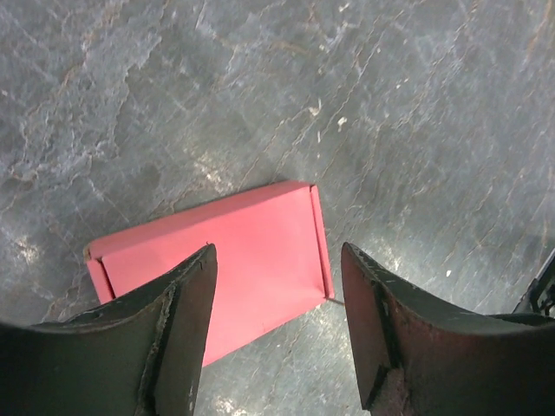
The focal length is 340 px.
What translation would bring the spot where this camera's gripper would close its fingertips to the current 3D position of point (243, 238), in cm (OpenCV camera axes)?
(-1.9, -0.3, 3.7)

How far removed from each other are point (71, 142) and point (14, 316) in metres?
0.087

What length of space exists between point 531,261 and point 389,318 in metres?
0.463

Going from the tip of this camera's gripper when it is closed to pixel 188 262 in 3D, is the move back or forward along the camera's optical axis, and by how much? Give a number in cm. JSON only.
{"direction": "back", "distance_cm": 3.0}

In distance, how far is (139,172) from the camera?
0.179 metres

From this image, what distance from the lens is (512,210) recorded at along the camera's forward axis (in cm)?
39.1

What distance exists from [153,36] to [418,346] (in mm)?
183

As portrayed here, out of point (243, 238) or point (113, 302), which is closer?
point (113, 302)

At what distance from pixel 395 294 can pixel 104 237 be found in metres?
0.149

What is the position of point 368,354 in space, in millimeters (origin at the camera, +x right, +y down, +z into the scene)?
(26, 44, 103)

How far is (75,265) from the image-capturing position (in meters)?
0.170

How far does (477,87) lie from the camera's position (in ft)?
1.057

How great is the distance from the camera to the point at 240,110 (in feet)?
0.668

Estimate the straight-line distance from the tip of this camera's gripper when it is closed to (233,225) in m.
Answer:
0.042

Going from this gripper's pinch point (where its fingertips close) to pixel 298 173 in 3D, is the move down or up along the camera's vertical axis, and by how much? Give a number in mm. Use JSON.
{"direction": "up", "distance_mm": 43}

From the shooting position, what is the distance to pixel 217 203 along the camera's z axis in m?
0.199

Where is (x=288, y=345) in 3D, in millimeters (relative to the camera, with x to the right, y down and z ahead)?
(4, 100, 249)

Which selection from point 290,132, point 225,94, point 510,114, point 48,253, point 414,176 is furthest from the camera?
point 510,114

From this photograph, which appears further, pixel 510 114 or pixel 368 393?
pixel 510 114

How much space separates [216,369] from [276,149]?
0.149 metres

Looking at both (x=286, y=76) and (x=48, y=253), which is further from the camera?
(x=286, y=76)

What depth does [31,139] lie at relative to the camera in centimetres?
15.4

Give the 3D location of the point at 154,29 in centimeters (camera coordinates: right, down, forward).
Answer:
(-6.6, -9.2, 17.3)

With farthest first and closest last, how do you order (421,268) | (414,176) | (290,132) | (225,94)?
(421,268) → (414,176) → (290,132) → (225,94)

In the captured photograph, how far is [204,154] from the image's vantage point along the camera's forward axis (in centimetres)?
19.6

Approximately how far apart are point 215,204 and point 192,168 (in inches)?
0.95

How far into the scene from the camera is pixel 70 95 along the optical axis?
0.159 m
